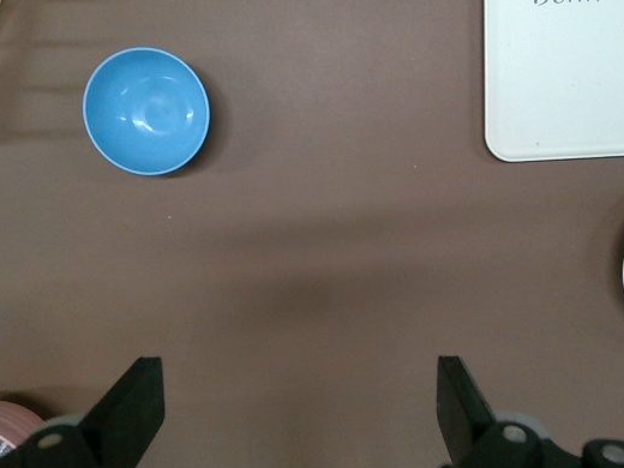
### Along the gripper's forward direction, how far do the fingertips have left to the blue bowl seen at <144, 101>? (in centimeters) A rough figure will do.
38 centimeters.

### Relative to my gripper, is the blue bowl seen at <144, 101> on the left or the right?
Left.

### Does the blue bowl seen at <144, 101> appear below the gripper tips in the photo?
No.

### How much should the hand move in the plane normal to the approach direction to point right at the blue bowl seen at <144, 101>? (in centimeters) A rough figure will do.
Left: 20 centimeters / up: 13 centimeters.

